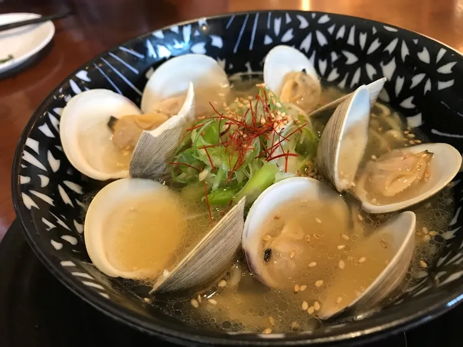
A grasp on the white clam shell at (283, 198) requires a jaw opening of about 4.9 cm.
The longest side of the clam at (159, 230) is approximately 7.1 cm.
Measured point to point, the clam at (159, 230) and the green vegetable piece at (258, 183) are 5.2 cm apart.
